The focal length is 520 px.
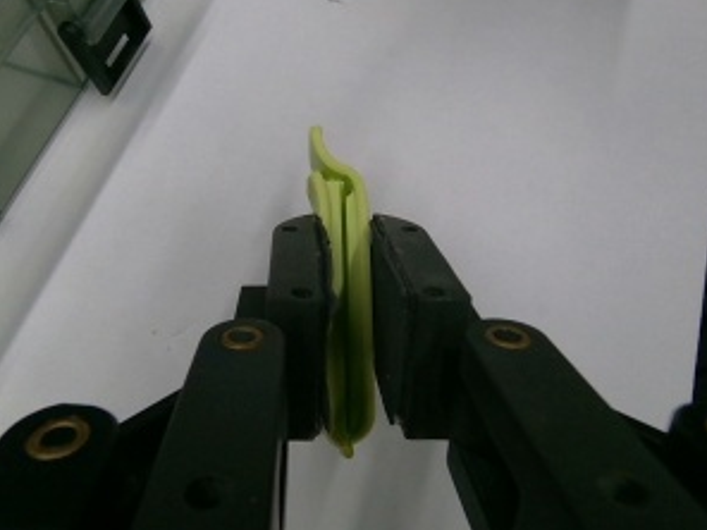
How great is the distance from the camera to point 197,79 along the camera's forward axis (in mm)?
153

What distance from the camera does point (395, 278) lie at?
84 millimetres

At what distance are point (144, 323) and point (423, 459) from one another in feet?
0.24

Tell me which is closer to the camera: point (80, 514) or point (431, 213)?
point (80, 514)

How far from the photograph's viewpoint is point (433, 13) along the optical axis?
167 mm

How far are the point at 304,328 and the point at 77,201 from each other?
0.311ft

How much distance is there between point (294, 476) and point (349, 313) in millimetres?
47

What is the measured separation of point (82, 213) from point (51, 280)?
0.02m

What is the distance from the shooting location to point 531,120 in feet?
0.51

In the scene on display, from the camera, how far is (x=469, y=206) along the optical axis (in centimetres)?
14.4

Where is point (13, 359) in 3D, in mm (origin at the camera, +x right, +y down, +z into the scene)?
(-84, 23, 120)

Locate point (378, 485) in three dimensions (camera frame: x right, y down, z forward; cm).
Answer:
(0.5, 4.9, 11.7)

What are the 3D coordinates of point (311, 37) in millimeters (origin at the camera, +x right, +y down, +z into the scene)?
(-13, -72, 161)

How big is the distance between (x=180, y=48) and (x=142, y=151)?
0.04 metres

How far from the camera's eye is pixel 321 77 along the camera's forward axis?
0.16 metres

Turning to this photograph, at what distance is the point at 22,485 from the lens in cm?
4.9

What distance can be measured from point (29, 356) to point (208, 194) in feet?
0.20

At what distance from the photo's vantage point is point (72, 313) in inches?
4.94

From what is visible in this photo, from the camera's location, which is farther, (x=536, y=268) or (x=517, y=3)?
(x=517, y=3)

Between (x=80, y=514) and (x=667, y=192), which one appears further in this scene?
(x=667, y=192)

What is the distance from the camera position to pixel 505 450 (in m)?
0.06

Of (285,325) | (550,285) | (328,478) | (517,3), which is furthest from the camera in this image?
(517,3)

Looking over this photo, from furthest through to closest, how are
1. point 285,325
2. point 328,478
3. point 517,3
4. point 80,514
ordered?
point 517,3 → point 328,478 → point 285,325 → point 80,514
